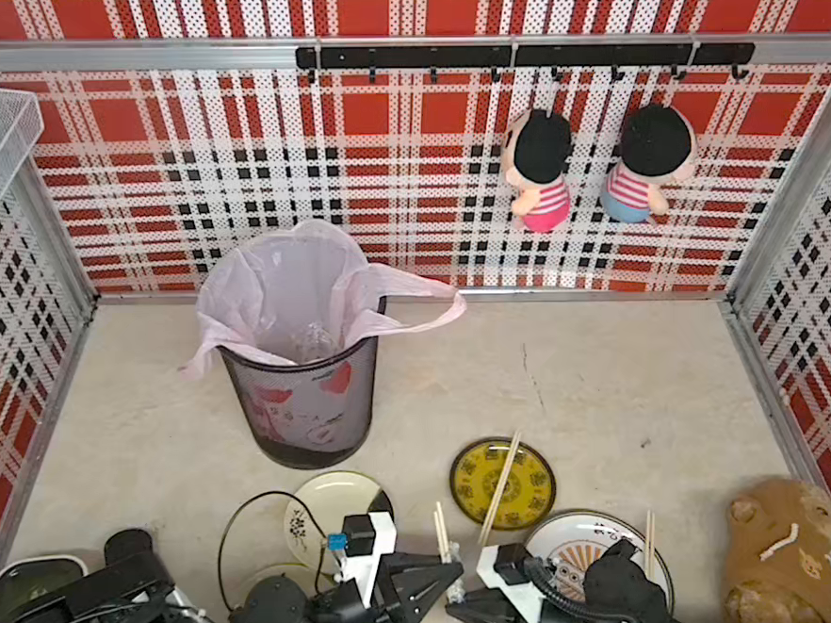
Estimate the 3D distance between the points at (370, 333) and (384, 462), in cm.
27.9
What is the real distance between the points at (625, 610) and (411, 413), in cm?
51.2
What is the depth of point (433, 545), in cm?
69.5
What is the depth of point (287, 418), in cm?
89.2
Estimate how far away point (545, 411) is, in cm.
107.5
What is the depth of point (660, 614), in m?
0.632
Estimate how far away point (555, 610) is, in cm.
70.8
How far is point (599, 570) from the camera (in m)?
0.653
